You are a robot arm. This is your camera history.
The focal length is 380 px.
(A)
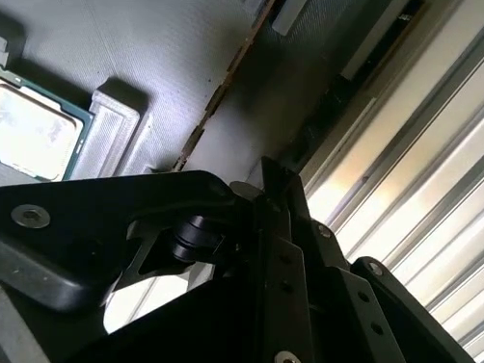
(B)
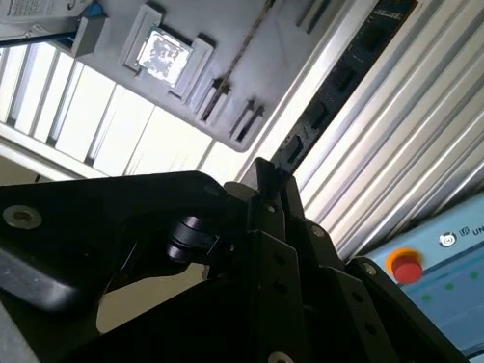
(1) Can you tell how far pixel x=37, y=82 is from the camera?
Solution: 35.8 centimeters
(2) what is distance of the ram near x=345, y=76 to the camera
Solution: 13.4 centimeters
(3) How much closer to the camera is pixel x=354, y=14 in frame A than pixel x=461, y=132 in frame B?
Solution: 22.3 centimeters
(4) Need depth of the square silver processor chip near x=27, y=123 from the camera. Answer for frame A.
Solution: 13.9 centimeters
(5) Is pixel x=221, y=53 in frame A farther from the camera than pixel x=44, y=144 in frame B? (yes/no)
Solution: no
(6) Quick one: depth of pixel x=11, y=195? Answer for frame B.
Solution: 7.6 centimeters
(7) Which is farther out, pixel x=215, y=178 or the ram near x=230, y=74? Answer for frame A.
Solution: the ram near x=230, y=74
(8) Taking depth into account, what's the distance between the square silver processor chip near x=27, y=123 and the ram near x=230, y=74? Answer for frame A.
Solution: 7.5 centimeters
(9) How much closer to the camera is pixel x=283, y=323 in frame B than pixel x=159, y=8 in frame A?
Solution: 6.1 centimeters
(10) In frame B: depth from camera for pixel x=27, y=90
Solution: 36.2 centimeters
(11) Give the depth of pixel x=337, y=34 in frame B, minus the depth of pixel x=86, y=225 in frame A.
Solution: 24.7 centimeters
